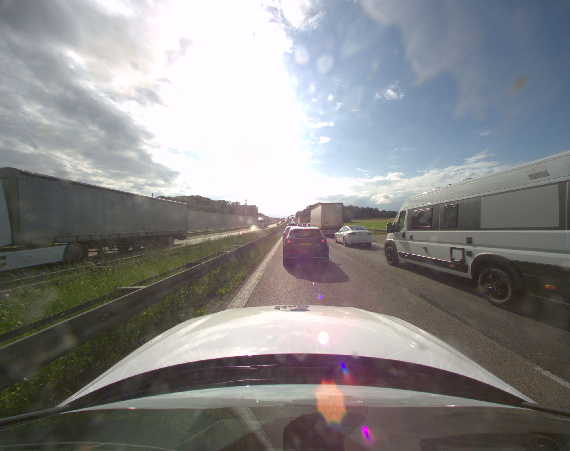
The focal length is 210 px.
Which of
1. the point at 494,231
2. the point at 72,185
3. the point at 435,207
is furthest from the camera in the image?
the point at 72,185

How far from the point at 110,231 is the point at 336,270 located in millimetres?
13343

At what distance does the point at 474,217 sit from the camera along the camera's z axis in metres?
4.29

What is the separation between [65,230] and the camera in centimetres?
1011

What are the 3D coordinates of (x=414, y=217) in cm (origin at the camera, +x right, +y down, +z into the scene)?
(377, -19, 639)

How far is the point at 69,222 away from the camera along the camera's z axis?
10267mm

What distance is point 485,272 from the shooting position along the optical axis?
405cm

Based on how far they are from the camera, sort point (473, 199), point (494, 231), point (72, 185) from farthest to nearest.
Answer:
point (72, 185)
point (473, 199)
point (494, 231)

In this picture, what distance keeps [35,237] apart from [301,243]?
11087 mm

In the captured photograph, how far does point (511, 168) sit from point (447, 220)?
1607 mm

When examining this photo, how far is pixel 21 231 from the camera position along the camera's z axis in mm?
8437

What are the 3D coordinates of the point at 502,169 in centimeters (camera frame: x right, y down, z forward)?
(388, -99, 388)

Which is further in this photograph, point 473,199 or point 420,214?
point 420,214

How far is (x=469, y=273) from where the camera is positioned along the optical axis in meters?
4.45

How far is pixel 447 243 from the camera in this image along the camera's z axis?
5.02m

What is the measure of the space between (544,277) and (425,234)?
2755 mm

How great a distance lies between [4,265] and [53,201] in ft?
10.1

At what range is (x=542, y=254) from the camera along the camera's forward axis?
3.13 metres

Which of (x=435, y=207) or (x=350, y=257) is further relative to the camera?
(x=350, y=257)

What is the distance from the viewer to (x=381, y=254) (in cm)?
1055

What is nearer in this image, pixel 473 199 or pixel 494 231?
pixel 494 231

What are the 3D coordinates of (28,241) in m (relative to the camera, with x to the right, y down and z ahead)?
(-10.56, 0.68, 8.67)

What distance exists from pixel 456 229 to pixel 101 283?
660 cm
